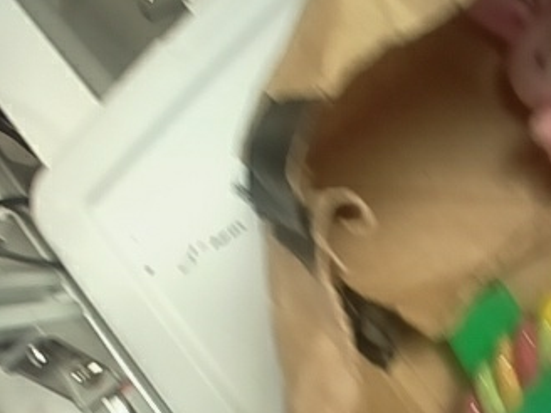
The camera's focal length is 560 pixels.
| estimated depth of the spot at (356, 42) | 0.120 m |
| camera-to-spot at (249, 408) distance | 0.254 m |
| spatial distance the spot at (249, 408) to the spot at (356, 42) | 0.188 m |
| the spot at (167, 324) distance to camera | 0.269 m |
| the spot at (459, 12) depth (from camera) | 0.253 m |
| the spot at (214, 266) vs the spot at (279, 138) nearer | the spot at (279, 138) |
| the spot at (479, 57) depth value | 0.250 m |
